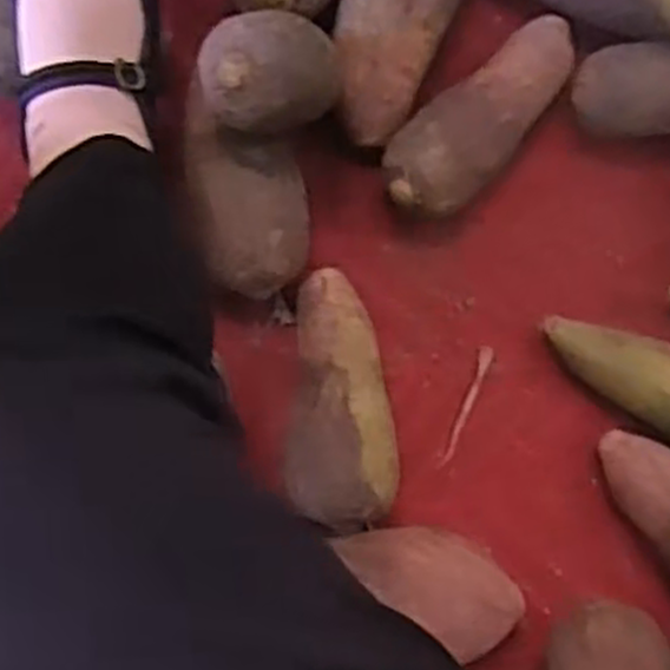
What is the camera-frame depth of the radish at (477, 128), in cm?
66.3
